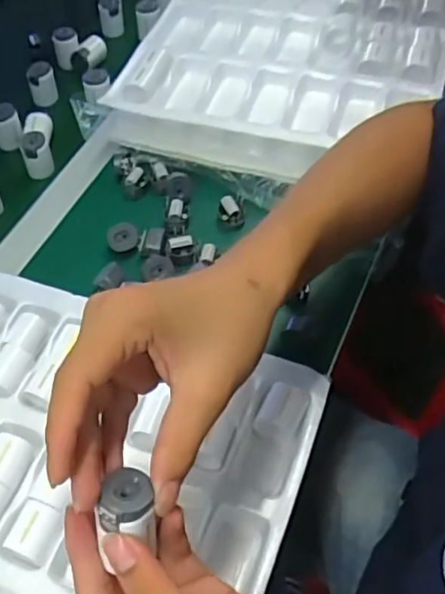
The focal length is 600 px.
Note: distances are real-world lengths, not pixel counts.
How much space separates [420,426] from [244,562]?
0.691 meters

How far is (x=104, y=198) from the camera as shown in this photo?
609 mm

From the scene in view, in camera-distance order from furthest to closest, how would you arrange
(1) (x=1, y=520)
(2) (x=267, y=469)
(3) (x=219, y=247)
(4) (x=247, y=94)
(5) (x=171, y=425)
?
(4) (x=247, y=94), (3) (x=219, y=247), (2) (x=267, y=469), (1) (x=1, y=520), (5) (x=171, y=425)

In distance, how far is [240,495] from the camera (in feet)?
1.337

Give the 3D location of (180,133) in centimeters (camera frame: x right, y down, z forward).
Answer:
(-4.4, -15.8, 61.5)

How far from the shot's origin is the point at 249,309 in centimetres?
30.9

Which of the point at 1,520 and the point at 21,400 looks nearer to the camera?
the point at 1,520

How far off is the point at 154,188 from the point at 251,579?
39.2 centimetres

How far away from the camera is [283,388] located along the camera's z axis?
1.462ft

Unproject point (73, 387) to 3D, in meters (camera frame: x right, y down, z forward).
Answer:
(-0.066, 0.040, 0.253)

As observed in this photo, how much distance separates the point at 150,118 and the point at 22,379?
295 millimetres

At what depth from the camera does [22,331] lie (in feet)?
1.536

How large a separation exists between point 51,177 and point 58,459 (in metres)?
0.470

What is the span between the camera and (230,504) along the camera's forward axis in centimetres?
40.2

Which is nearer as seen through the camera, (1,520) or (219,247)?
(1,520)

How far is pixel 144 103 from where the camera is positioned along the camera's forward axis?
61.2 centimetres

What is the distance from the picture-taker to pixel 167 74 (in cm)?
65.8

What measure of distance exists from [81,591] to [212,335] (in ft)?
0.477

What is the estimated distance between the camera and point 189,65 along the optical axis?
2.199 ft

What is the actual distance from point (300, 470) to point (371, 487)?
7.80 inches

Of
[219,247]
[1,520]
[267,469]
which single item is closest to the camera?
[1,520]

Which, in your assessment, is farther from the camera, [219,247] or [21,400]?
[219,247]

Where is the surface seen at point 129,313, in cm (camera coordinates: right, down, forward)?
(-4.3, 0.8, 26.7)
